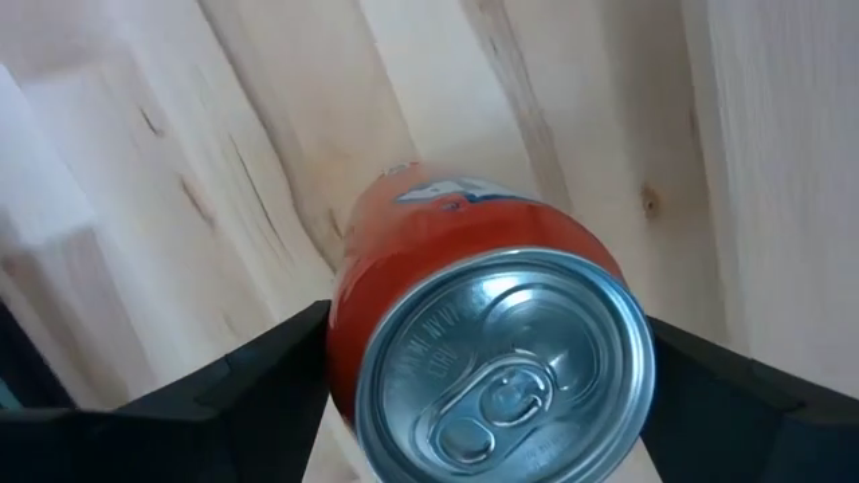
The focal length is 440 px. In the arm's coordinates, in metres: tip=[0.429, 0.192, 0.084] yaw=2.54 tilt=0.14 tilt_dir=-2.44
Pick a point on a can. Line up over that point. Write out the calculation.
Can: pixel (493, 366)
Spot straight below the gripper: (473, 321)
Gap right in the picture ≈ 0.000 m
Gap up in the picture ≈ 0.004 m
Picture right, in the arm's axes = (cos(yaw), sin(yaw)) = (cos(2.54), sin(2.54)) = (-0.824, 0.566)
Picture up, in the arm's axes = (-sin(yaw), cos(yaw)) = (-0.566, -0.824)
Move = gap right * picture right + gap up * picture up = 0.000 * (-0.824, 0.566) + 0.004 * (-0.566, -0.824) = (-0.002, -0.003) m
New position = tip + move = (0.429, 0.192) + (-0.002, -0.003) = (0.427, 0.189) m
Distance to move = sqrt((-0.002)^2 + (-0.003)^2) = 0.004 m
Already lined up (within 0.02 m)? 0.004 < 0.02, so yes
